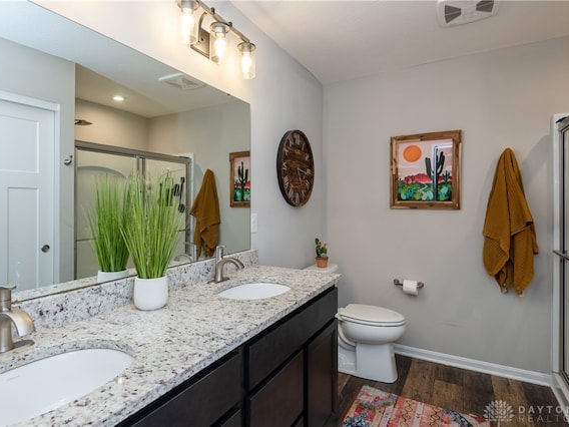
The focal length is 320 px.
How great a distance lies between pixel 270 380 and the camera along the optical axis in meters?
1.16

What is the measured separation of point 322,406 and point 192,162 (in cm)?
140

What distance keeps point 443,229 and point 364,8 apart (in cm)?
171

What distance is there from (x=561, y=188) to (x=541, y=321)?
3.08ft

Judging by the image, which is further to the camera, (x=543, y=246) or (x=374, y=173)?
(x=374, y=173)

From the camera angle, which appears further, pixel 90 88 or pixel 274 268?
pixel 274 268

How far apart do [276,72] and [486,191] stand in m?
1.79

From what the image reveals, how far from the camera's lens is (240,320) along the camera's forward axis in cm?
107

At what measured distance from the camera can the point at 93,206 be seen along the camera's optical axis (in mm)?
1143

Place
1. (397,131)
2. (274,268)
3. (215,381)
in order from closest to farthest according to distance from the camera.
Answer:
1. (215,381)
2. (274,268)
3. (397,131)

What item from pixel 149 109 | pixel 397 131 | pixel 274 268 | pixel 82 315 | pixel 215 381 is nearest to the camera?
pixel 215 381

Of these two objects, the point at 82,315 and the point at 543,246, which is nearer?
the point at 82,315

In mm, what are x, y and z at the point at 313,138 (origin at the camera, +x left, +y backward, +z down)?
(-252, -2885, -668)

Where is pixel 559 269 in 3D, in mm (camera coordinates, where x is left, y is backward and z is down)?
(-1862, -2241, 377)

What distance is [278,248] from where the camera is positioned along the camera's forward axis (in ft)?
7.71

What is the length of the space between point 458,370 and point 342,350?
0.90 metres

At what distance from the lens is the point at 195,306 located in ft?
3.97

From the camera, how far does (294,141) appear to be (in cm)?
247

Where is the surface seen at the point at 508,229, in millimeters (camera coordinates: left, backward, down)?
(-1550, -2280, 108)

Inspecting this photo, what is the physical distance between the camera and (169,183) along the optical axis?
1.43m

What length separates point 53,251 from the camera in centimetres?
104

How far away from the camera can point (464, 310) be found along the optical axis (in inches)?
101

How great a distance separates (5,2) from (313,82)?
231cm
